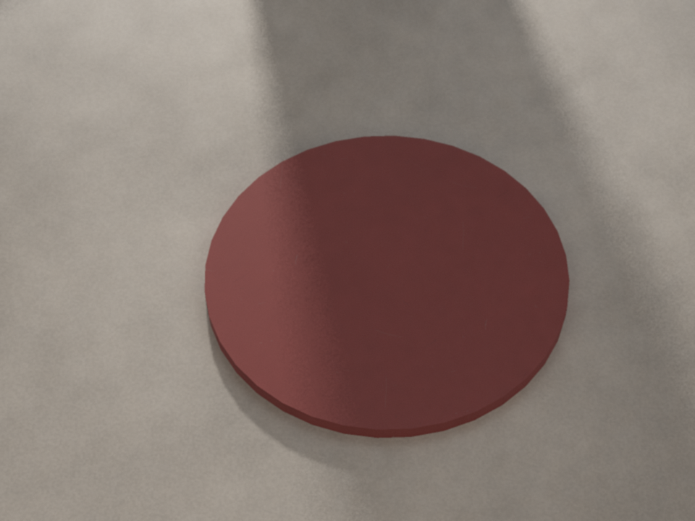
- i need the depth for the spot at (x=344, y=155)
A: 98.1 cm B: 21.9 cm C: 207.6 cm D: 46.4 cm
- D
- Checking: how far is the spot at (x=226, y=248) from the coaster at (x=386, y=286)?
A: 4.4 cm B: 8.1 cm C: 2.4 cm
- A
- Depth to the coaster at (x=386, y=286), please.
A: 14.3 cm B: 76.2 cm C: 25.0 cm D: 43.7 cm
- D
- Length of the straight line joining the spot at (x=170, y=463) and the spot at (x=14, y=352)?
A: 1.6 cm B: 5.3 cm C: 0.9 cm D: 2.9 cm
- B
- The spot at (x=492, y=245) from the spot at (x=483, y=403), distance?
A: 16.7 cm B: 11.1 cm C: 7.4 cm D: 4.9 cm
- D
